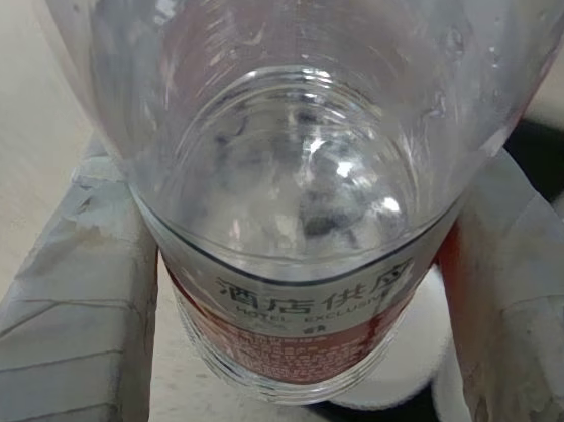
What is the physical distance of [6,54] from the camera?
50.2 cm

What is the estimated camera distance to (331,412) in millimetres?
342

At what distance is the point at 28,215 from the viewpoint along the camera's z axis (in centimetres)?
42.2

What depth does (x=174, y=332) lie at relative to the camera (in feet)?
1.257

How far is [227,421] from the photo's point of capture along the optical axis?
34.9 centimetres

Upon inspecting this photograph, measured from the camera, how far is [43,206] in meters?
0.423
